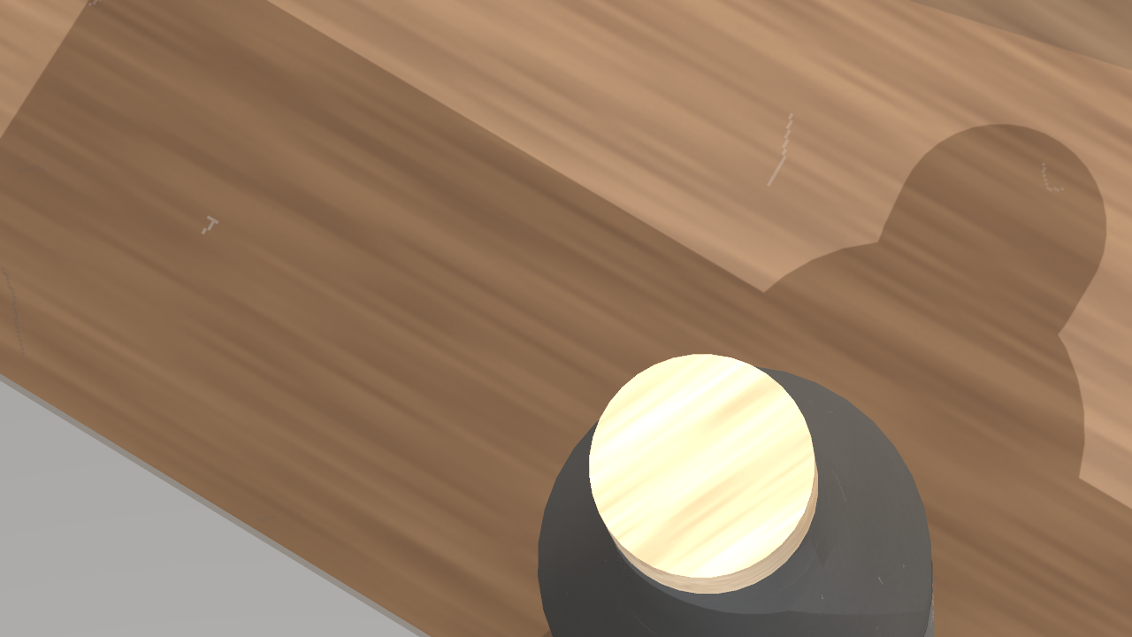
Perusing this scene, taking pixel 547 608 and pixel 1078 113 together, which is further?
pixel 1078 113

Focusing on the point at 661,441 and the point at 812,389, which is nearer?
the point at 661,441

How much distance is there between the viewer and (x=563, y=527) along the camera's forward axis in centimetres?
70.5

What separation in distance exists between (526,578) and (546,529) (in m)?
0.143

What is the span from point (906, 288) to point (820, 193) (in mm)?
24

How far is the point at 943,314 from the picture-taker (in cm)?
86.1

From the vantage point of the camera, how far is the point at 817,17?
2.864 ft

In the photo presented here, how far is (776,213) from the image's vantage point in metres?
0.867

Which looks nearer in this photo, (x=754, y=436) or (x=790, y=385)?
(x=754, y=436)

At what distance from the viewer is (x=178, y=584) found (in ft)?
1.920

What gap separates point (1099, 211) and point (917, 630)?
0.170 meters

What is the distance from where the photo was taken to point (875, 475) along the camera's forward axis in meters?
0.701

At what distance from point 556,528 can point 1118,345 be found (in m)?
0.181

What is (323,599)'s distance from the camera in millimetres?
584

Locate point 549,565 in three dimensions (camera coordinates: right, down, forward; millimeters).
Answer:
(-2, 37, 712)

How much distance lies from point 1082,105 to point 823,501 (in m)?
0.223

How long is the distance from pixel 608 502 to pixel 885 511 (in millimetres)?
84

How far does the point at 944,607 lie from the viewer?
85.1cm

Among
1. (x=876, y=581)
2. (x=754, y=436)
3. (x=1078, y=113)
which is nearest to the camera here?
(x=754, y=436)

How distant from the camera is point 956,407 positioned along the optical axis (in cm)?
85.7

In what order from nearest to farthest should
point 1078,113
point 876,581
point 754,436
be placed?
1. point 754,436
2. point 876,581
3. point 1078,113

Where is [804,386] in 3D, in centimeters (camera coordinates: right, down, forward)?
(3.6, 1.0, 71.5)

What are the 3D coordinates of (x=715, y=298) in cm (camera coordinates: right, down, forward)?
(2.7, -0.4, 86.5)
